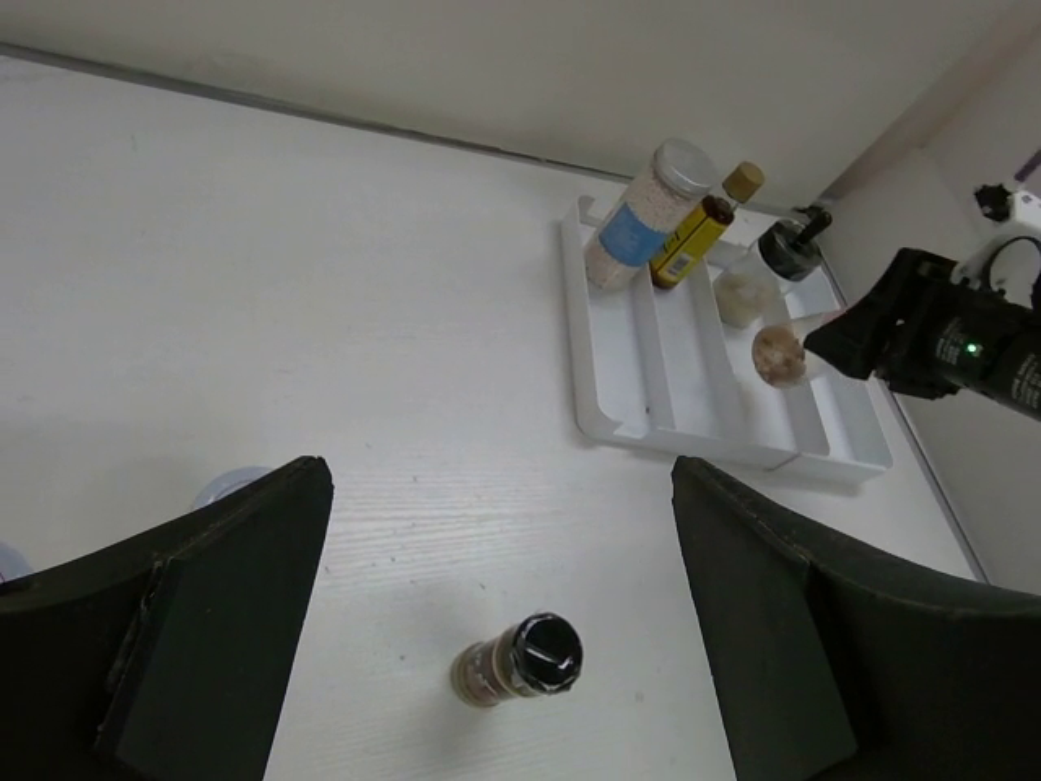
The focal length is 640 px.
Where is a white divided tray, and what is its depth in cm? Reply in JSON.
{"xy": [667, 381], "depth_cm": 58.0}
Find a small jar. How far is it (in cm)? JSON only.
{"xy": [677, 178], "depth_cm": 53.1}
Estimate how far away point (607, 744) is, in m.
0.430
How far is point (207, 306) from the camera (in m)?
0.458
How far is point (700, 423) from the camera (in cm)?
61.1
